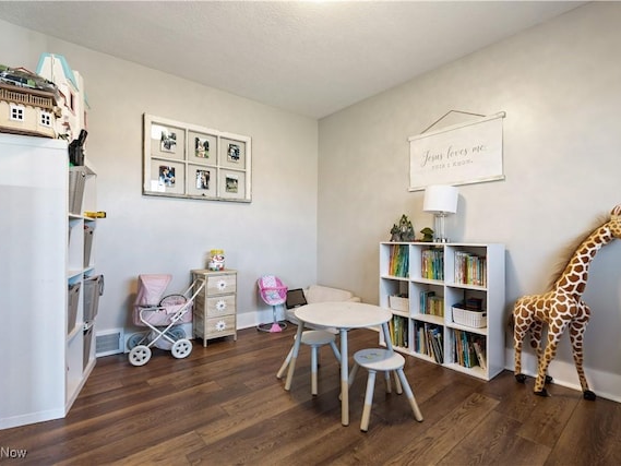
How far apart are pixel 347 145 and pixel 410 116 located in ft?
3.09

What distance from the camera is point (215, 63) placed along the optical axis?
2978 mm

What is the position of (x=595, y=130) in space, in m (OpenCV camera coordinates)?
(2.00, -0.72, 2.08)

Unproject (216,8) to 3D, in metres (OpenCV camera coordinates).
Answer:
(-0.69, -1.65, 2.24)

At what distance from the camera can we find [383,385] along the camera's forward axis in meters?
2.20

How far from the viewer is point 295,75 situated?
318cm

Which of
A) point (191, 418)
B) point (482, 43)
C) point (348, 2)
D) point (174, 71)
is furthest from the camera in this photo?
point (174, 71)

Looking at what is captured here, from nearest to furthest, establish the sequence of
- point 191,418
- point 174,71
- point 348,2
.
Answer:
point 191,418, point 348,2, point 174,71

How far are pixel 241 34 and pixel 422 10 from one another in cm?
143

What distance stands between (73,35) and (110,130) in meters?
0.76

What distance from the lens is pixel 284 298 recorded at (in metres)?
3.71

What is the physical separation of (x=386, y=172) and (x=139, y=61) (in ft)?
9.06

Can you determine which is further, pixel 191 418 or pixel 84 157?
pixel 84 157

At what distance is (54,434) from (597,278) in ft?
11.5

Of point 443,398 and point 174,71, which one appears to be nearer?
point 443,398

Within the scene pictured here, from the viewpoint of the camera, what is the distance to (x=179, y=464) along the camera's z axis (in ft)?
4.71

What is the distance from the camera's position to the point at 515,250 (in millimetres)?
2455

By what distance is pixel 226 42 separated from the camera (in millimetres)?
2635

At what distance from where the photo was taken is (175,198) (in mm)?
3205

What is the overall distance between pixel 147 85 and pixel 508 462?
3982 millimetres

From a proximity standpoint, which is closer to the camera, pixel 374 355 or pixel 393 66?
pixel 374 355

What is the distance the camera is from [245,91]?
353 centimetres

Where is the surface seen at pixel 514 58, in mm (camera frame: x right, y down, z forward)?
(1682, -1435, 2461)
